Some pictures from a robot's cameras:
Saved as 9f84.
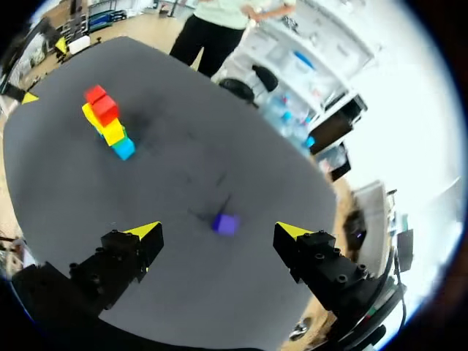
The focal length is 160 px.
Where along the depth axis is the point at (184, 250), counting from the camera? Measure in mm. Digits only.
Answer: 231
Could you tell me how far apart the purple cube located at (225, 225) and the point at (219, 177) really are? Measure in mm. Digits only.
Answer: 100
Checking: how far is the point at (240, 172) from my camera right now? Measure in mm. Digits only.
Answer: 334
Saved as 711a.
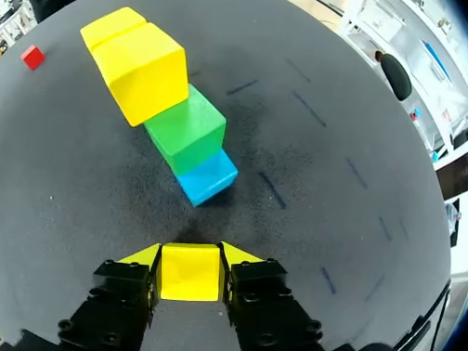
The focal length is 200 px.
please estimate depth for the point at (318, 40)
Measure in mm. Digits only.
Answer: 220
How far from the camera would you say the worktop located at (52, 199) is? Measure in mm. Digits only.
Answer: 109
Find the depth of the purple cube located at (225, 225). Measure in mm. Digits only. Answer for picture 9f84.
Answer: 245
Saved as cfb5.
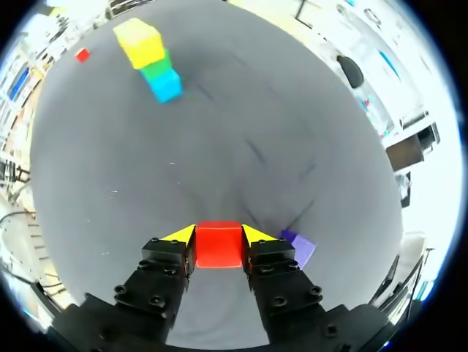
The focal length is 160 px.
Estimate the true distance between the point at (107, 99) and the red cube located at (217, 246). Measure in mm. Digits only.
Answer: 240
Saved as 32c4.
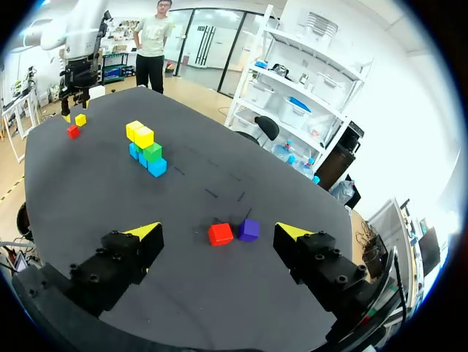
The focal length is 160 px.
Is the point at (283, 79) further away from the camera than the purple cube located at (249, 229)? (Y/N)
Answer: Y
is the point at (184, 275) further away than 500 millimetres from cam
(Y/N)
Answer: N
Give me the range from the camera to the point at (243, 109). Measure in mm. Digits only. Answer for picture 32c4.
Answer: 1780
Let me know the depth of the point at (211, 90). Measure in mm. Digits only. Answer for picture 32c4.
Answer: 3306
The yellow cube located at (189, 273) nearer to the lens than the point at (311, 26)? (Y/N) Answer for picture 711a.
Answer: Y
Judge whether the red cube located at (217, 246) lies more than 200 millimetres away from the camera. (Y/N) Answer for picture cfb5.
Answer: N
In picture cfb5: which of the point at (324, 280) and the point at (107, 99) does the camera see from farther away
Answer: point at (107, 99)
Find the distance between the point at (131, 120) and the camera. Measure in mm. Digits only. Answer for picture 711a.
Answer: 73
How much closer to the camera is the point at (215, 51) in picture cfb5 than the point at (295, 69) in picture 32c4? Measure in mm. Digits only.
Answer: 1189
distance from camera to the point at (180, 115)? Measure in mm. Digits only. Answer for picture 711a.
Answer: 81
